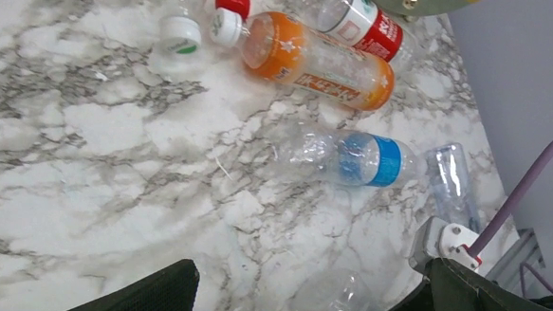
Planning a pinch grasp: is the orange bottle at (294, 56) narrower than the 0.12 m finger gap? Yes
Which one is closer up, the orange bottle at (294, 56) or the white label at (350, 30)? The orange bottle
